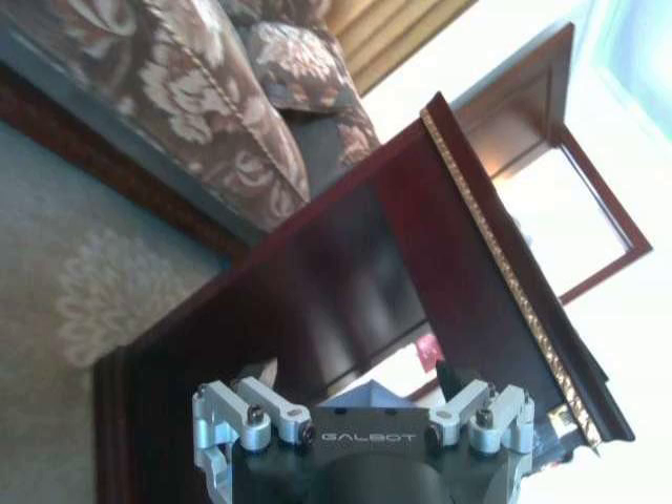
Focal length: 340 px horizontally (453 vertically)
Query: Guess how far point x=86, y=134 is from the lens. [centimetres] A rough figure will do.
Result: Approx. 75 centimetres.
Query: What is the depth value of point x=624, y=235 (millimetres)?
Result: Approx. 2507 millimetres.
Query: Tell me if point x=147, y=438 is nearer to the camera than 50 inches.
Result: Yes.
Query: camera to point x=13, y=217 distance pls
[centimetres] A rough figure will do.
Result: Approx. 69 centimetres.
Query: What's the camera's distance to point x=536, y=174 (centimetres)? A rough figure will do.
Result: Approx. 287 centimetres.
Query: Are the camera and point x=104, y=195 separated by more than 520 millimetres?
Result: Yes.
